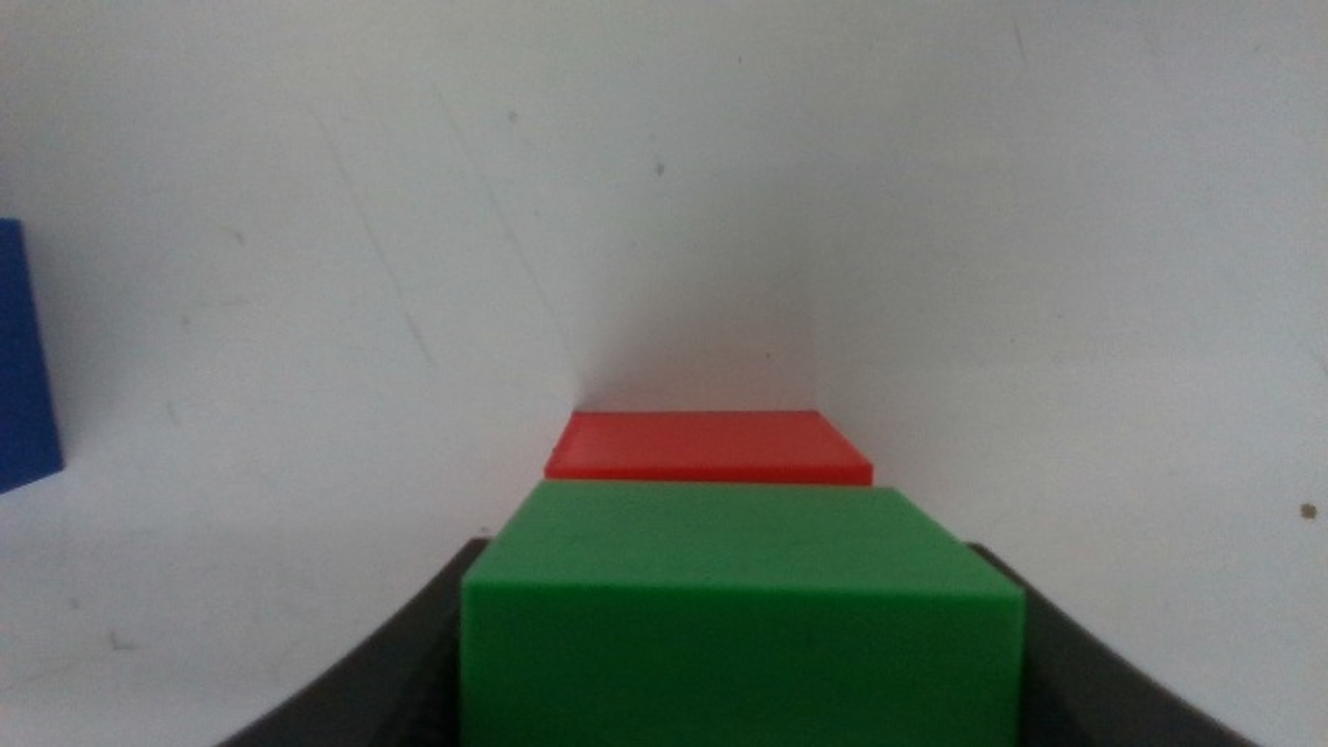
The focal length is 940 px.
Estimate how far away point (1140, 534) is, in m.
0.193
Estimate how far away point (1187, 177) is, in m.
0.183
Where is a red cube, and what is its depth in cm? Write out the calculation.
Position in the image: (712, 449)
Edges: (555, 448), (855, 448)
Span in the image = 855 - 555 = 300 px
Actual span ≈ 5.7 cm
Depth = focal length · actual span / span in the image = 940 · 5.7 / 300 = 17.9 cm
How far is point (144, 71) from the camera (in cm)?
17.5
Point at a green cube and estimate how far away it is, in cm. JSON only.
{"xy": [741, 619], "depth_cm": 9.9}
